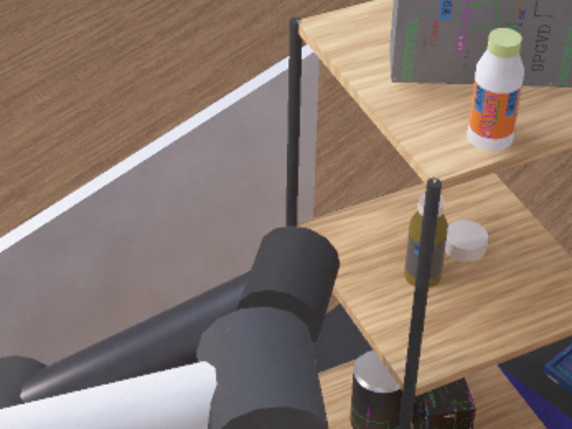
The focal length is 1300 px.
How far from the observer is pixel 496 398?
5.924ft

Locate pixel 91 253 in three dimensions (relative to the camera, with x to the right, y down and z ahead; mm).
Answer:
(-270, 54, 1816)

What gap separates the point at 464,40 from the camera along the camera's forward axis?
1.29 meters

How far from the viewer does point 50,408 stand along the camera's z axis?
37.65 inches

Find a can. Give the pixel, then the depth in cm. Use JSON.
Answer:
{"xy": [375, 400], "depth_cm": 168.7}

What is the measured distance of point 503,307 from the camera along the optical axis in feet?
4.97

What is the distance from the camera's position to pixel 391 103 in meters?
1.30

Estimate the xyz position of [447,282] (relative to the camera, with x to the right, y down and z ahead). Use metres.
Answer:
(0.193, 0.082, 1.545)

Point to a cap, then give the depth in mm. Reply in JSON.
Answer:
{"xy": [465, 241], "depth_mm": 1568}

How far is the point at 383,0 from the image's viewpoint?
4.727 feet

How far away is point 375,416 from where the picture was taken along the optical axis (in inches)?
67.28

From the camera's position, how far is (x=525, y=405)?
179.7 centimetres

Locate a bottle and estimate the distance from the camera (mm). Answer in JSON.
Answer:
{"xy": [496, 91], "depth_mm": 1203}
